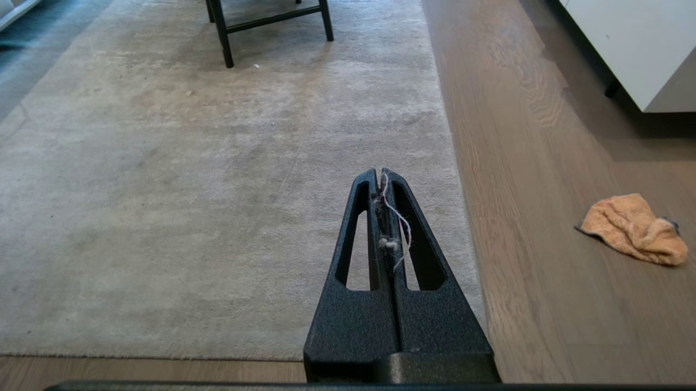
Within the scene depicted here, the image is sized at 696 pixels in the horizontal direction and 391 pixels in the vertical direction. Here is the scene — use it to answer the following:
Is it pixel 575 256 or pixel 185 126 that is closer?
pixel 575 256

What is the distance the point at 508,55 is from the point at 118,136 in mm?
1351

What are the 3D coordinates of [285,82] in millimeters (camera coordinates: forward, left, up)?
(1214, 218, 406)

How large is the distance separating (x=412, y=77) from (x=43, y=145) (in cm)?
118.5

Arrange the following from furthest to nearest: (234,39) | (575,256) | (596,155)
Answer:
(234,39), (596,155), (575,256)

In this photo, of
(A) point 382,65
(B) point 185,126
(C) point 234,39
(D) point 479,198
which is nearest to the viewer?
(D) point 479,198

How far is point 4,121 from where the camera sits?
1.134m

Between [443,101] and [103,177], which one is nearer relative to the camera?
[103,177]

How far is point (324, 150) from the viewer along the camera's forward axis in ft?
3.311

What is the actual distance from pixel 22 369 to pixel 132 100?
840mm

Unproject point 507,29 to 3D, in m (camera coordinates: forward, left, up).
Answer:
(1.393, -0.631, 0.679)

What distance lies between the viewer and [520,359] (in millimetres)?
667

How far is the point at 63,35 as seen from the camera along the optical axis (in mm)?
1475

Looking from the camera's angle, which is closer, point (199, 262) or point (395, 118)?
point (199, 262)

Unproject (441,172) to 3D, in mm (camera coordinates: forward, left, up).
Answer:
(942, -246, 72)

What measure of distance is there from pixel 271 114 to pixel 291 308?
637 millimetres

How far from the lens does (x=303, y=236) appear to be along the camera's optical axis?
0.841m

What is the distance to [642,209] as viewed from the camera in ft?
2.745

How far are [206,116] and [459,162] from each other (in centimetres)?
78.9

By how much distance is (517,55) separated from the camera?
1.279 meters

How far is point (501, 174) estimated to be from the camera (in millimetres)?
940

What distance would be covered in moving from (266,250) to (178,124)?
1.856 feet

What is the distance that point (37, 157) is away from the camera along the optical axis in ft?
3.388
